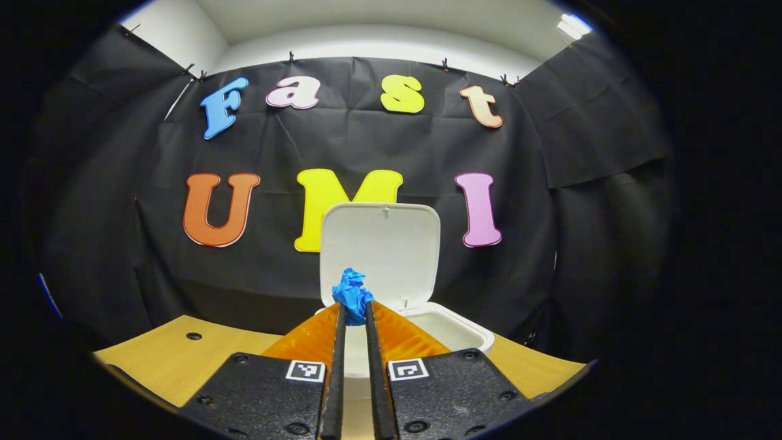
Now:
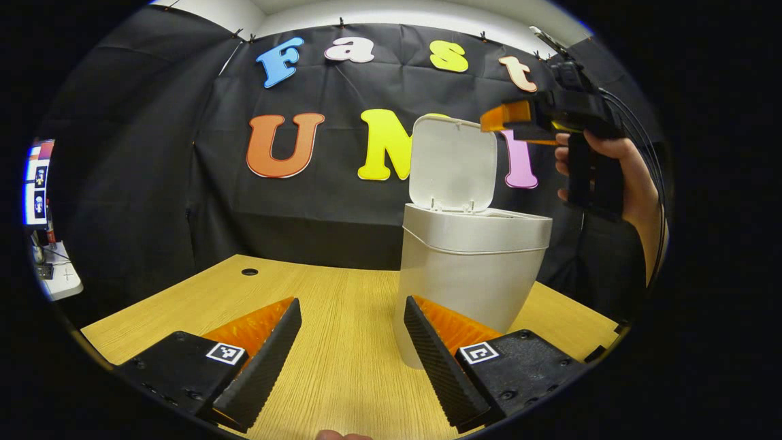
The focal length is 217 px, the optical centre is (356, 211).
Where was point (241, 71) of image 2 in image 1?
[186, 117]
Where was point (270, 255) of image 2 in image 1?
[214, 319]
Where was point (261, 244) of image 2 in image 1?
[204, 308]
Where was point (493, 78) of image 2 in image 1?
[452, 116]
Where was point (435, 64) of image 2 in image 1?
[386, 105]
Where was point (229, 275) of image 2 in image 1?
[175, 338]
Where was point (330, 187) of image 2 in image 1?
[266, 259]
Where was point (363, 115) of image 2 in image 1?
[300, 177]
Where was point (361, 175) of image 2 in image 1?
[297, 247]
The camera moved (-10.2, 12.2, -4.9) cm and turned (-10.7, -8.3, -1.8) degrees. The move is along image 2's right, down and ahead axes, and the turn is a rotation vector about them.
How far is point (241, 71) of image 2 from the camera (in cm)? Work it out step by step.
Same point in image 1: (186, 117)
Lens distortion: too large to triangulate
Depth by eye ≈ 68.5 cm
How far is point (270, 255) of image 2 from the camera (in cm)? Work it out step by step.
Same point in image 1: (214, 319)
Lens distortion: too large to triangulate
Depth by eye ≈ 69.2 cm
